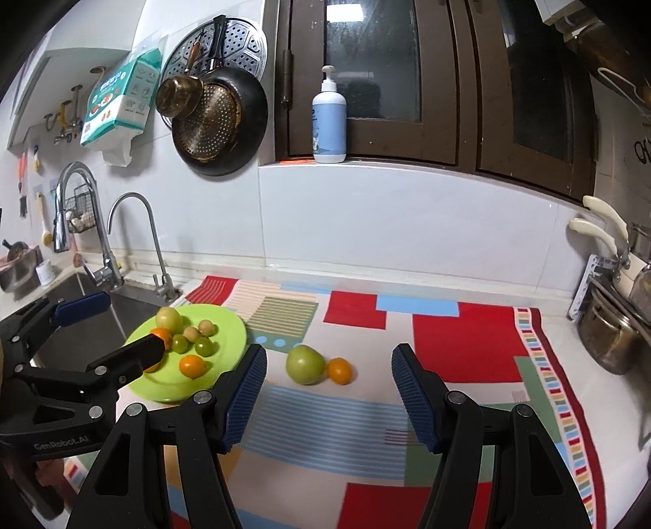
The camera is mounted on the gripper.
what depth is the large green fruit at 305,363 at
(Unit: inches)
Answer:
about 11.2 inches
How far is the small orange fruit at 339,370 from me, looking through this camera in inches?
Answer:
about 11.7 inches
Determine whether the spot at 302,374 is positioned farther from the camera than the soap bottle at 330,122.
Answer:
no
